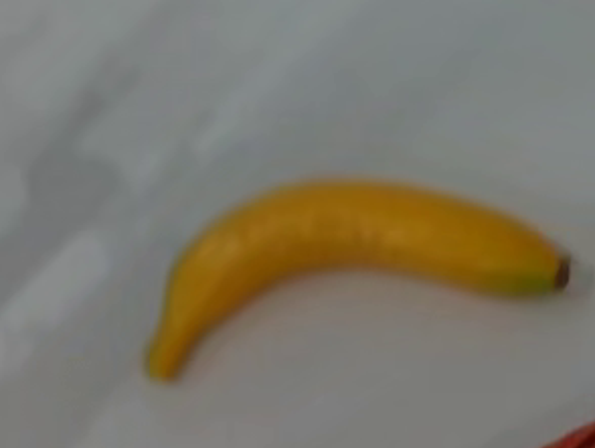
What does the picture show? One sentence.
A curved yellow banana, possibly a toy one, lies on a pale grey surface.

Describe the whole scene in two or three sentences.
A yellow banana with greenish ends and a dark tip rests on a smooth grey surface with soft, lighter reflections. A bit of something red shows in the bottom right corner. The image is rather blurry.

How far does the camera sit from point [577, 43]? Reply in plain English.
The range from the camera to point [577, 43] is 55.4 centimeters.

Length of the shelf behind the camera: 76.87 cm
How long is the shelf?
76.87 cm

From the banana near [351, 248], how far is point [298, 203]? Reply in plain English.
The real-world distance between the banana near [351, 248] and point [298, 203] is approximately 2.9 centimeters.

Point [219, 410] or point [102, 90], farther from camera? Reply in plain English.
Comparing how far point [219, 410] and point [102, 90] are from the camera, the farther is point [102, 90].

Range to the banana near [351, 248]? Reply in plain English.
In this image, the depth of the banana near [351, 248] is roughly 50.6 centimeters.

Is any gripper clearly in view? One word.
No

